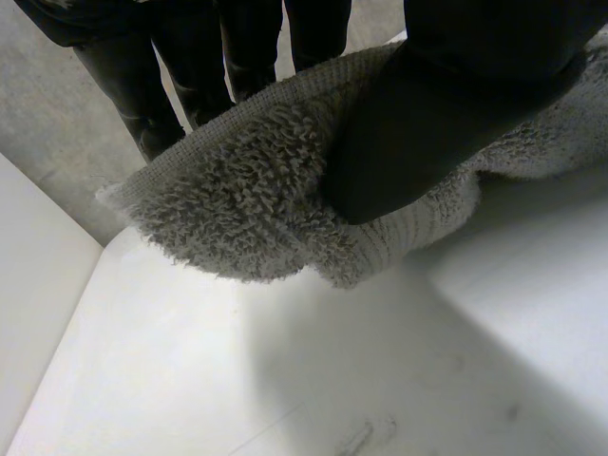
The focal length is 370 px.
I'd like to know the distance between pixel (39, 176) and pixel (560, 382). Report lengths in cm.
69.1cm.

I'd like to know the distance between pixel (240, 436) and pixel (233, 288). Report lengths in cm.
11.9cm.

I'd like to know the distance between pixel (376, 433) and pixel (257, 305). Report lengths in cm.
12.1cm.

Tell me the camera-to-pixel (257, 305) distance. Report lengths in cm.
23.9cm.

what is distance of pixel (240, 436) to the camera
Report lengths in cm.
16.8cm.

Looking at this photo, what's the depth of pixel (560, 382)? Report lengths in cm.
11.6cm.

